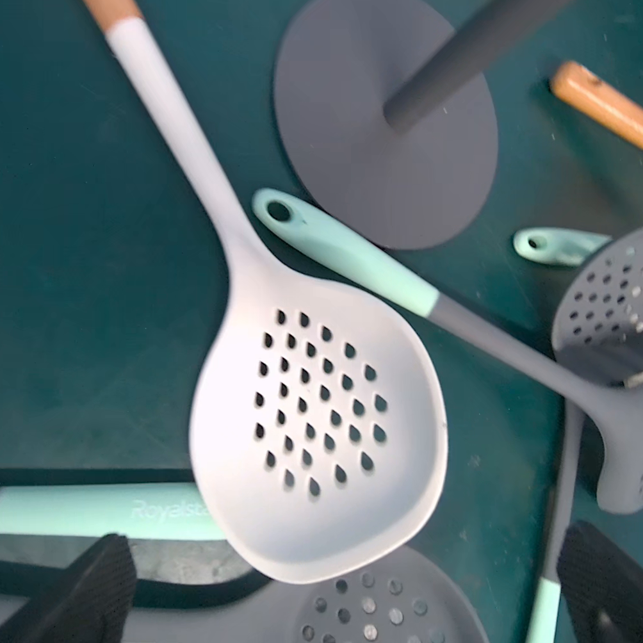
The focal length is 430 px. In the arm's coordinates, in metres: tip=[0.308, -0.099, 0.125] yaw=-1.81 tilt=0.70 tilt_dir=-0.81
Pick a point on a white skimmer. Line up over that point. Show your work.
White skimmer: at (314, 443)
Where the gripper would land: (246, 437)
Error right in the image: about 0.026 m
Error up in the image: about -0.002 m
Image right, in the arm's axes = (cos(yaw), sin(yaw)) = (cos(-1.81), sin(-1.81)) = (-0.237, -0.972)
Image up, in the arm's axes = (-sin(yaw), cos(yaw)) = (0.972, -0.237)
Move = error right * image right + error up * image up = 0.026 * (-0.237, -0.972) + (-0.002) * (0.972, -0.237) = (-0.008, -0.025) m
Goal = tip + move = (0.308, -0.099) + (-0.008, -0.025) = (0.300, -0.124) m
Distance to move = sqrt((-0.008)^2 + (-0.025)^2) = 0.026 m
Lined up to begin with (within 0.02 m)? 0.026 >= 0.02, so no
